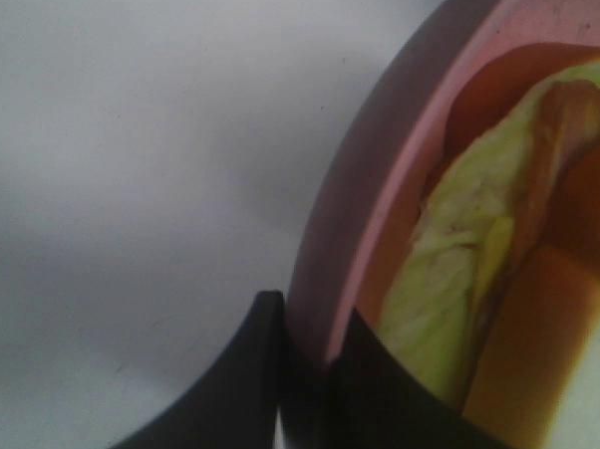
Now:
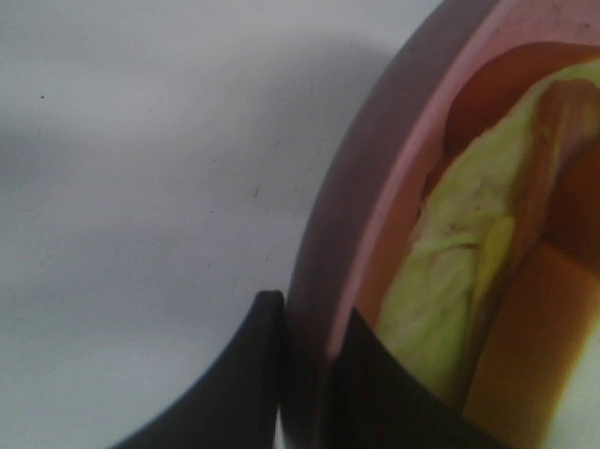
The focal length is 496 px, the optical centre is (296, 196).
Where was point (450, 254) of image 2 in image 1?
moved
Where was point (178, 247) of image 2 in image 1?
[11, 427]
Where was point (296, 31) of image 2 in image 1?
[215, 237]
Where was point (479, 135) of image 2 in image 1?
moved
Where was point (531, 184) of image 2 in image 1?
moved
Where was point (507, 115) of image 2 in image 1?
moved
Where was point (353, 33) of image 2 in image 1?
[271, 250]
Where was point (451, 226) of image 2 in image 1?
moved
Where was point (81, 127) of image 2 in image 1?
out of view
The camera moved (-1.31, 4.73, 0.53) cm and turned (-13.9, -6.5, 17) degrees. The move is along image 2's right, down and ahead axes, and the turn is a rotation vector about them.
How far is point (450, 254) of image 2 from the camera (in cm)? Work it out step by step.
Match in image 1: it moved, so can't triangulate
Depth by eye ~ 10.8 cm
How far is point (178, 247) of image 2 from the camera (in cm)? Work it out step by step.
Match in image 1: (11, 427)
Lens distortion: small
Without the rotation = (11, 427) rotated by (13.9, 6.5, -17) degrees = (154, 341)
Shift in y = 341 - 247 = 94 px
Pixels from centre = 341 - 196 = 145 px
Depth = (focal length * move down - pixels from centre * move ahead) / shift = (496 * 4.73 - 145 * 0.53) / 94 = (2346.08 - 76.85) / 94 = 2269.23 / 94 = 24.1 cm
